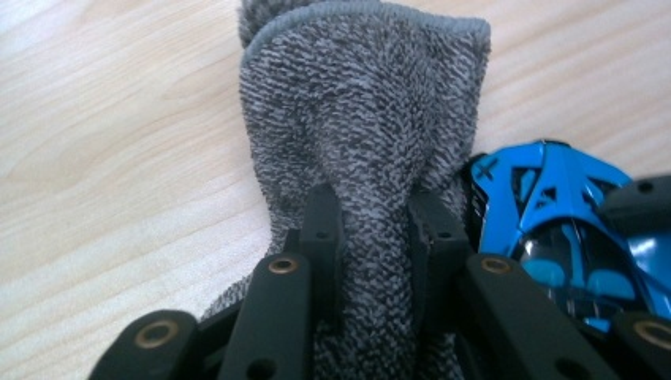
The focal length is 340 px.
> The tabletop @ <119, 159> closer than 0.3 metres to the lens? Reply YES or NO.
YES
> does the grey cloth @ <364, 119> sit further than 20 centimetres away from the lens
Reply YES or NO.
NO
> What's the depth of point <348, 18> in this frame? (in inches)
3.4
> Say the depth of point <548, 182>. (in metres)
0.111
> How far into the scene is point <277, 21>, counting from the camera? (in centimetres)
8.8
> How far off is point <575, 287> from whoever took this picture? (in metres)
0.097
